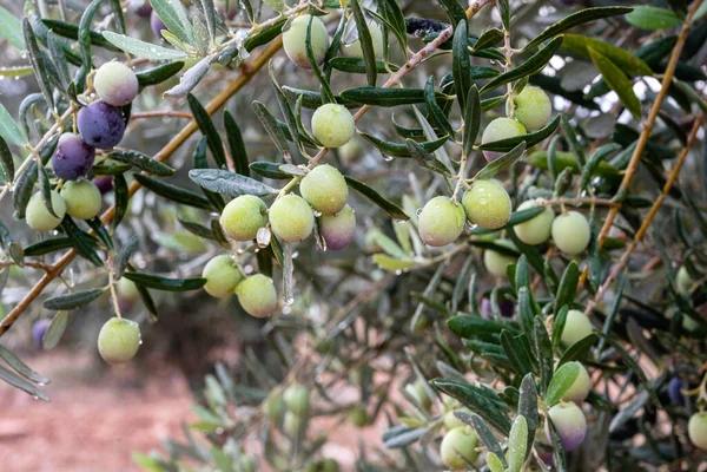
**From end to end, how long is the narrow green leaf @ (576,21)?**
4.7 cm

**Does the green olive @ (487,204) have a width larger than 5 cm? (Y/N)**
N

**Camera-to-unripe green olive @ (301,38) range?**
46.8 cm

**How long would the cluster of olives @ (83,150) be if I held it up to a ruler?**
8.1 cm

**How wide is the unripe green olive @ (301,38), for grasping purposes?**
1.9 cm

